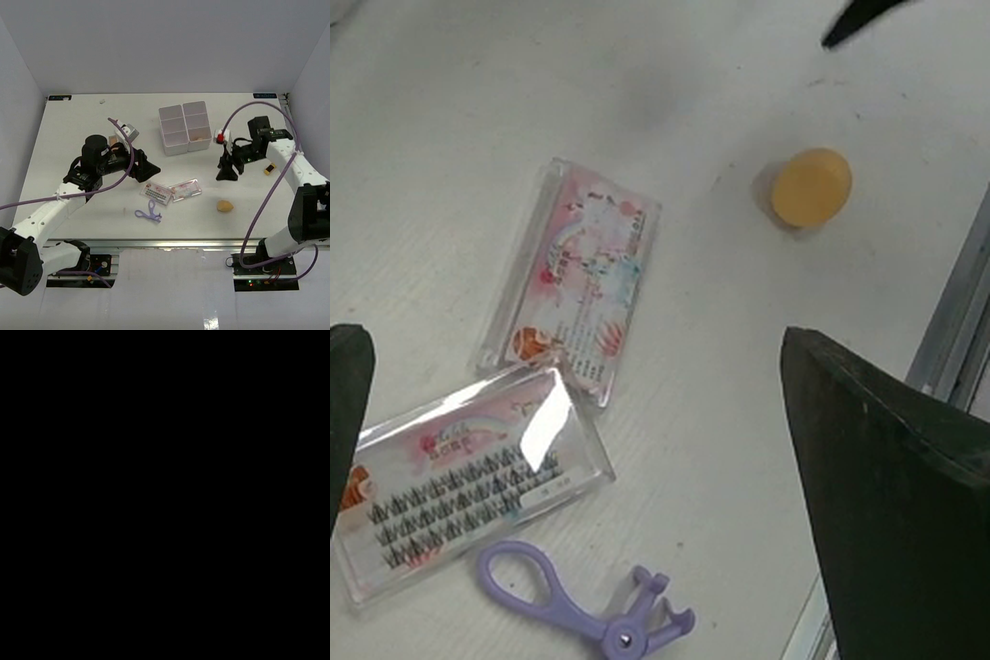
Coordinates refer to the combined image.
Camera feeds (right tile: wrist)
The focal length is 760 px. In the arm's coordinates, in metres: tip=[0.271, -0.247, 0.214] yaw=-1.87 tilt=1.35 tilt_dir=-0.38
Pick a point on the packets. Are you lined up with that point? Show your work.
Packets: at (463, 480)
Going straight down, the gripper lands at: (423, 488)
Offset right in the image ≈ 0.017 m
Offset up in the image ≈ 0.004 m
Image right, in the arm's axes = (cos(yaw), sin(yaw)) = (cos(-1.87), sin(-1.87)) = (-0.295, -0.956)
Image up, in the arm's axes = (-sin(yaw), cos(yaw)) = (0.956, -0.295)
Move = offset right * image right + offset up * image up = 0.017 * (-0.295, -0.956) + 0.004 * (0.956, -0.295) = (-0.001, -0.017) m
Target = tip + move = (0.271, -0.247) + (-0.001, -0.017) = (0.270, -0.264) m
Length of the move = sqrt((-0.001)^2 + (-0.017)^2) = 0.017 m
Lined up (within 0.02 m)? 0.017 < 0.02, so yes
